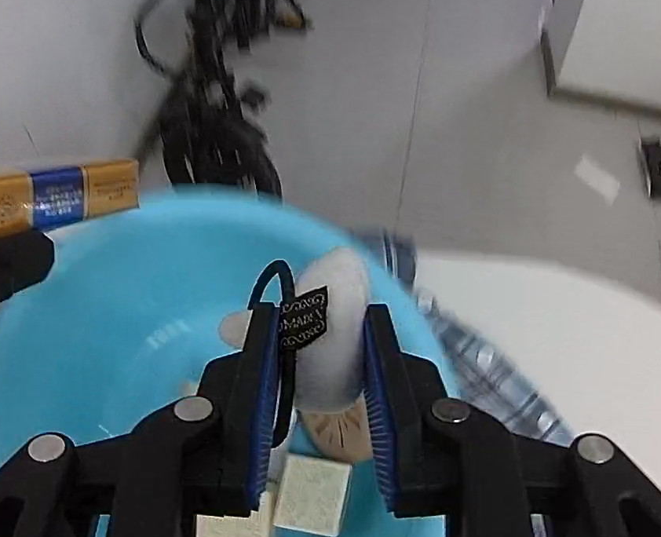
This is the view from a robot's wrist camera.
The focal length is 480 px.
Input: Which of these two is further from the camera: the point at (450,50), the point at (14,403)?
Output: the point at (450,50)
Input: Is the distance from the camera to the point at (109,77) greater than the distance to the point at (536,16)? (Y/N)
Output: N
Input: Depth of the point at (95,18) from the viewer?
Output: 0.998 m
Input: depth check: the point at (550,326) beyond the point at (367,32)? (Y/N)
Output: N
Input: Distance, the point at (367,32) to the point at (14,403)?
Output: 1.661 m
